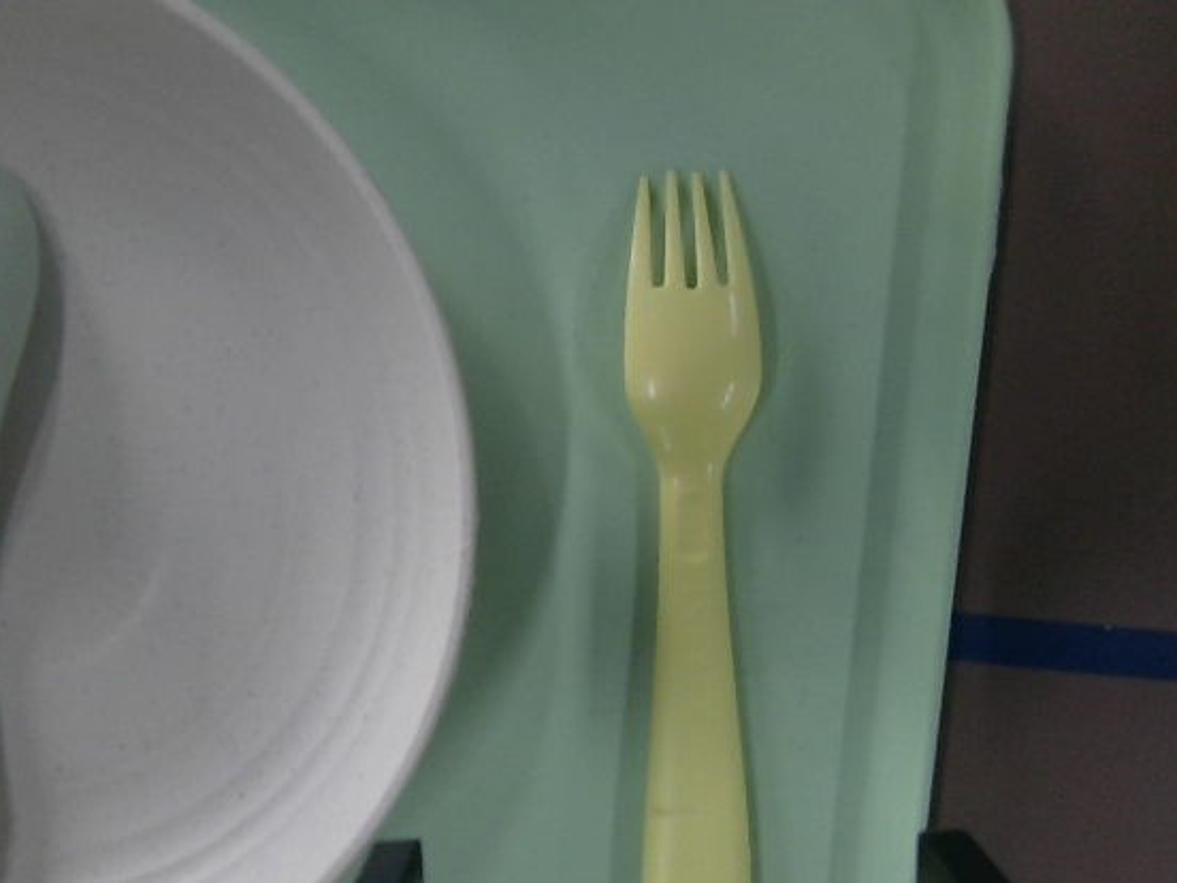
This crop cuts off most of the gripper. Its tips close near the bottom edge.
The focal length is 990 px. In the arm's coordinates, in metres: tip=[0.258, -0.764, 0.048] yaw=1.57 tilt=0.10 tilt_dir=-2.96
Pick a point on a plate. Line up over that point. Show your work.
Plate: pixel (235, 491)
Where the gripper would land: (658, 808)
Offset right in the picture ~ -0.081 m
Offset up in the picture ~ 0.064 m
Picture right, in the arm's axes = (cos(yaw), sin(yaw)) = (cos(1.57), sin(1.57)) = (0.001, 1.000)
Picture up, in the arm's axes = (-sin(yaw), cos(yaw)) = (-1.000, 0.001)
Move = offset right * picture right + offset up * picture up = -0.081 * (0.001, 1.000) + 0.064 * (-1.000, 0.001) = (-0.064, -0.081) m
Target = tip + move = (0.258, -0.764) + (-0.064, -0.081) = (0.194, -0.845) m
Length of the move = sqrt((-0.064)**2 + (-0.081)**2) = 0.103 m
Already lined up (within 0.02 m)? 0.103 >= 0.02, so no
